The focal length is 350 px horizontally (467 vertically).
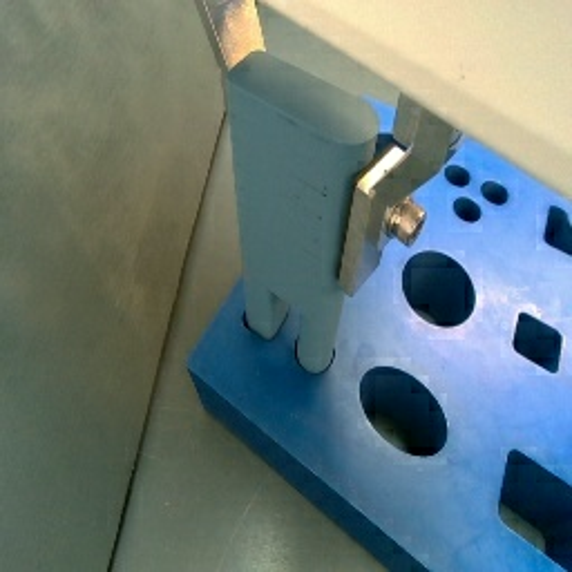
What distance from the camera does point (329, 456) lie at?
169 millimetres

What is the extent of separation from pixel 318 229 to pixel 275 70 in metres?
0.044

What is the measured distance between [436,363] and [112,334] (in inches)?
7.74

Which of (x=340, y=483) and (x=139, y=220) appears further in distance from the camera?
(x=139, y=220)

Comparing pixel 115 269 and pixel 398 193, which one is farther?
pixel 115 269

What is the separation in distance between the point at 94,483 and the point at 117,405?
0.115 ft

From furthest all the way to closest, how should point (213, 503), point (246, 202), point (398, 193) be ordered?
1. point (213, 503)
2. point (246, 202)
3. point (398, 193)

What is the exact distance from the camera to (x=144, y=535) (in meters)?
0.201

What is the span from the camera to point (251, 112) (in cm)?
11.9

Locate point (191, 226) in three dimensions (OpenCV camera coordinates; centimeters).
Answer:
(-7.5, -4.0, 29.9)

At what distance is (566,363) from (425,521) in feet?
0.349

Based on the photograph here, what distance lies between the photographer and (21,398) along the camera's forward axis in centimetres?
18.0

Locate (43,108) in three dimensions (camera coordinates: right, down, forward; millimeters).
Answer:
(-154, -89, 227)

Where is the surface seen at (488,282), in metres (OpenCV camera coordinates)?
(0.127, -0.003, 0.211)

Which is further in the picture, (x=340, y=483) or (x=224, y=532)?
(x=224, y=532)

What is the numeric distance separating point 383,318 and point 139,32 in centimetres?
28.1

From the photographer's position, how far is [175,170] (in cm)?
30.0

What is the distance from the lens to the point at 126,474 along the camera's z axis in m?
0.210

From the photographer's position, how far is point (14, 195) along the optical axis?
20.1cm

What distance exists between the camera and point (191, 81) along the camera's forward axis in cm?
34.3

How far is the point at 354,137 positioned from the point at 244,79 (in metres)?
0.042

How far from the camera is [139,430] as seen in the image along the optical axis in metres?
0.223

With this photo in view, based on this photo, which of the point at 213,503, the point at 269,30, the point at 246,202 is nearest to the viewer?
the point at 246,202
